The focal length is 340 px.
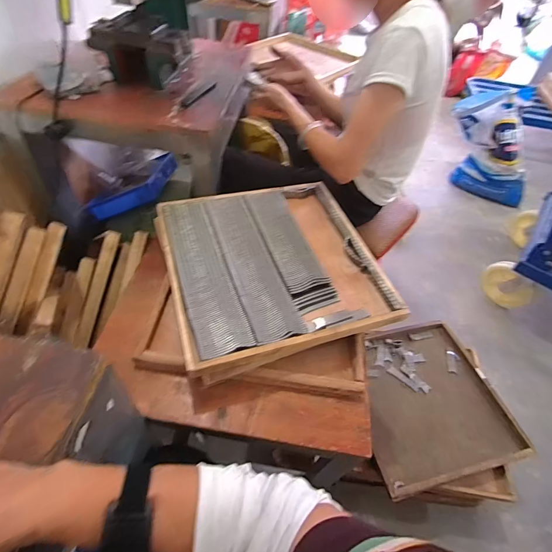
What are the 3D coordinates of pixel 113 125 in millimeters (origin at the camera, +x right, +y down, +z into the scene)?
(-349, -322, 698)

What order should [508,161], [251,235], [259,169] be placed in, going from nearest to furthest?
[251,235]
[259,169]
[508,161]

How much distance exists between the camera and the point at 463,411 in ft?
3.011

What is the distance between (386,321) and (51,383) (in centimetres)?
49.7

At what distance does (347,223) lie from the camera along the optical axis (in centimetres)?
75.1

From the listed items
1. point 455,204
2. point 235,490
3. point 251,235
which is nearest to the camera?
point 235,490

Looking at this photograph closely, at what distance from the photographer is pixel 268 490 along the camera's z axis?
0.296m

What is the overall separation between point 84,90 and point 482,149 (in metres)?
2.025

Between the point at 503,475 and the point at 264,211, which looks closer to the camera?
the point at 264,211

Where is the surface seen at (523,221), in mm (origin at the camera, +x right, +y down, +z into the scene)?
(1215, -271, 1694)

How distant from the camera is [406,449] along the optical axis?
2.736 ft

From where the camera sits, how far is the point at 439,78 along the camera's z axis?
0.689m

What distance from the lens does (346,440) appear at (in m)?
0.549

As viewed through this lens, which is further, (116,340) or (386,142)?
(386,142)

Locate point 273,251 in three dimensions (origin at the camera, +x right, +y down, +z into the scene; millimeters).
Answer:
(-6, -48, 662)

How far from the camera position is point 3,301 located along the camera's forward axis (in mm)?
566

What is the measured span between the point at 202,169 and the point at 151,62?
0.881 ft

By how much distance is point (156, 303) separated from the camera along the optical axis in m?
0.635

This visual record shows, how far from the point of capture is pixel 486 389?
964 mm

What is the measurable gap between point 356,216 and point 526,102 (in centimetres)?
163.6

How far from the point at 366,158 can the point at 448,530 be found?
0.985m

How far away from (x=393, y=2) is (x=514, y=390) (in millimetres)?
1208

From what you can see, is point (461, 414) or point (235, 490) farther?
point (461, 414)
